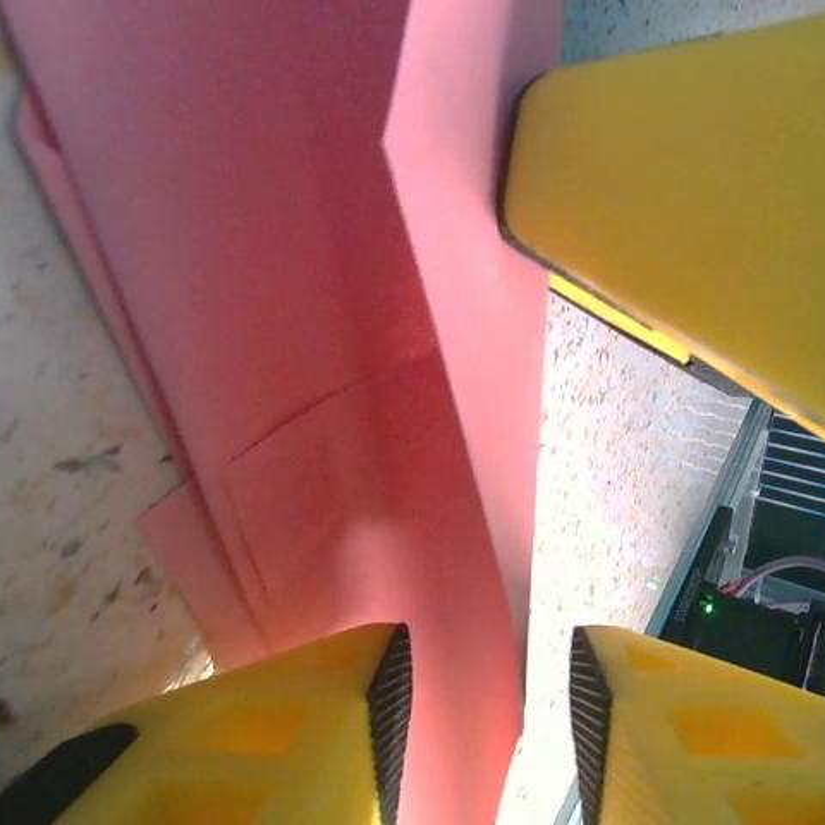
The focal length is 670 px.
how much sideways and how much vertical for the gripper to target the pink paper sheet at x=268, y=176
1: 26 millimeters left, 62 millimeters up
2: 26 millimeters left, 62 millimeters down
3: 26 millimeters right, 62 millimeters up
4: 26 millimeters right, 62 millimeters down
=> 1
What is the remaining forward travel for the fingers to reach the pink paper sheet?
=> 12 millimeters
